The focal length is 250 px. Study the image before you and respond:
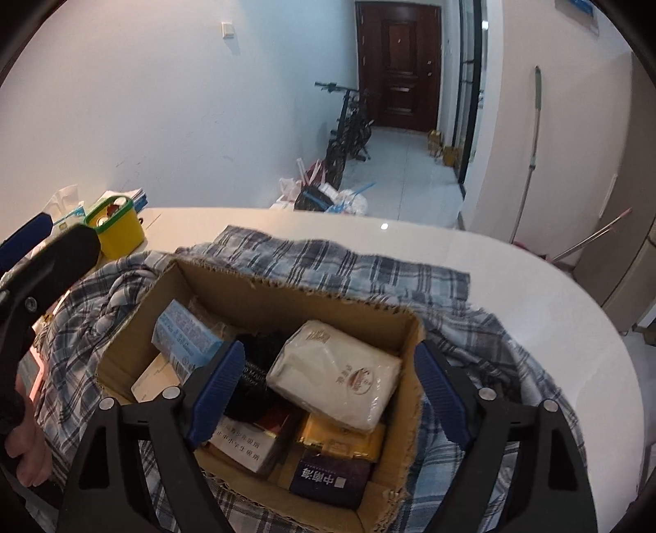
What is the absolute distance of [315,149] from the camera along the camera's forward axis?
2.047 metres

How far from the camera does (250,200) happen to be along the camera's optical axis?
4.356ft

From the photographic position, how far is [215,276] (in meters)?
0.185

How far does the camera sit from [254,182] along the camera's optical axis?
1323mm

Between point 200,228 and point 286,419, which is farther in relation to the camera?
point 200,228

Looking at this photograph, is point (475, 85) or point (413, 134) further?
point (413, 134)

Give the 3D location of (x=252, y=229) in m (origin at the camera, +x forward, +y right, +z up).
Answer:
(0.387, -0.118, 0.071)

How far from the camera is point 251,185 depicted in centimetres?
130.2

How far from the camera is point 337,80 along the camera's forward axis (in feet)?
7.070

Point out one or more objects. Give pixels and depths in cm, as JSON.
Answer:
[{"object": "dark maroon box", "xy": [331, 478], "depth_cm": 13.1}, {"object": "gold box", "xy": [340, 441], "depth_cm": 13.4}]

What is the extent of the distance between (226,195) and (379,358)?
1189mm

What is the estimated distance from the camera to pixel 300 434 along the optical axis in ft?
0.458

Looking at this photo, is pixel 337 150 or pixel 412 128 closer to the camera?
pixel 337 150

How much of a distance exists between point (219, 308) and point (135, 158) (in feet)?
2.535

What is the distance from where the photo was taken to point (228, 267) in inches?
11.93

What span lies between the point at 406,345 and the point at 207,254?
1.007ft

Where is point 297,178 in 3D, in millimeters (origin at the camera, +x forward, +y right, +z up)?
(1845, -224, 732)

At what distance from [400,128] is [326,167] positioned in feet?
7.811
